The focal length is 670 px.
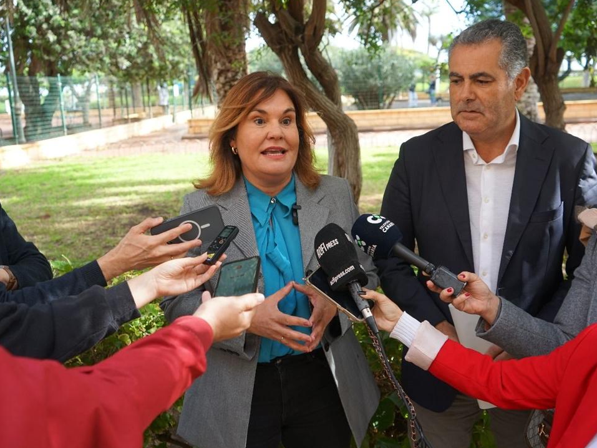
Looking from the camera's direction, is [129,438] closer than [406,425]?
Yes

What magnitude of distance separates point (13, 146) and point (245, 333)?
638 inches

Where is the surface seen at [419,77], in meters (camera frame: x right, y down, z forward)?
(5.85, -7.11, 32.15)

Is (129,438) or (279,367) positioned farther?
(279,367)

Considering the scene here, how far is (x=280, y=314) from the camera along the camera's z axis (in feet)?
7.78

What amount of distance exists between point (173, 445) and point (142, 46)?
77.0ft

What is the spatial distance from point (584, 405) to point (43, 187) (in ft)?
42.9

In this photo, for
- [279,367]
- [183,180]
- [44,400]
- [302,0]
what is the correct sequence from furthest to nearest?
[183,180], [302,0], [279,367], [44,400]

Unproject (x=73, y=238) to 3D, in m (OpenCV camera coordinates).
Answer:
(-3.12, 0.20, 9.27)

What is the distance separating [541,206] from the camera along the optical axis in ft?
8.76

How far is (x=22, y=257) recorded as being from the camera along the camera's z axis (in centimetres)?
285

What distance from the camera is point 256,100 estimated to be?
8.99ft

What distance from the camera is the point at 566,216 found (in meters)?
2.73

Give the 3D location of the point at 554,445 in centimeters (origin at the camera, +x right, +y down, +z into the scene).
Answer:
(73, 63, 191)

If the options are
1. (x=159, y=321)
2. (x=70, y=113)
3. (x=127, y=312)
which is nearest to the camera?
(x=127, y=312)

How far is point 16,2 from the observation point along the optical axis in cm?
1775

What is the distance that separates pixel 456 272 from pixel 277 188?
0.82m

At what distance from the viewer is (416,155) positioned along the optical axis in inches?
113

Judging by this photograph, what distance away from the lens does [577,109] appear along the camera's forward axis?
22.6 meters

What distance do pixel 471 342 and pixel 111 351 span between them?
189 cm

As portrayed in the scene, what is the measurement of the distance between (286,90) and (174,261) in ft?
3.26

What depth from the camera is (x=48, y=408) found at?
1217 millimetres

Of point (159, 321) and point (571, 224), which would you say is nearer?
point (571, 224)
